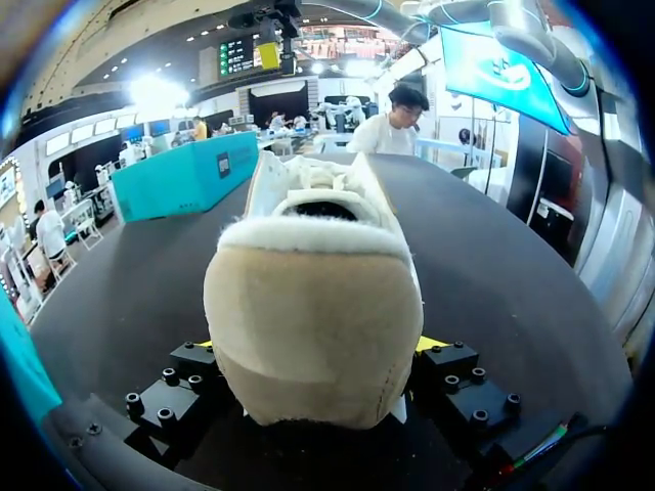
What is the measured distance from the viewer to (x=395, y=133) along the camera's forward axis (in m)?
1.124

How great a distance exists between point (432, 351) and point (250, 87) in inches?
278.83

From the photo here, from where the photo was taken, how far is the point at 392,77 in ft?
13.807

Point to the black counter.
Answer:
[512, 275]

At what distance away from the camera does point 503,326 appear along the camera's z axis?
0.134 metres

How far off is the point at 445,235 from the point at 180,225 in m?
0.433

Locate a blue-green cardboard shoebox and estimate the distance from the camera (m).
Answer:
[179,175], 0.326 m

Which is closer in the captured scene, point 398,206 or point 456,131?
point 398,206

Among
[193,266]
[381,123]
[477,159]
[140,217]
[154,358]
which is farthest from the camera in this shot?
[477,159]

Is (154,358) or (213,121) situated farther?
(213,121)

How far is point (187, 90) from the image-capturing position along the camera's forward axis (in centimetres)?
433.1

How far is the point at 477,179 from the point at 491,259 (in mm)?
1855

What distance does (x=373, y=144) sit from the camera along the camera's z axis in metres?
1.169

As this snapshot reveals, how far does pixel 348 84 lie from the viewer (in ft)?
15.805

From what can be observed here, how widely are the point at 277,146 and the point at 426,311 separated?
8.390 ft

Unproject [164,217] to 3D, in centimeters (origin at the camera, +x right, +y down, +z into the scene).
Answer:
(-34.7, -7.2, 37.0)

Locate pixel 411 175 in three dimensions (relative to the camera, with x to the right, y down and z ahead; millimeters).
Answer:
(243, -211, 547)

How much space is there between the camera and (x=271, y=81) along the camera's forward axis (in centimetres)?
471.7

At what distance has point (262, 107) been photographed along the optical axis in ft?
16.723
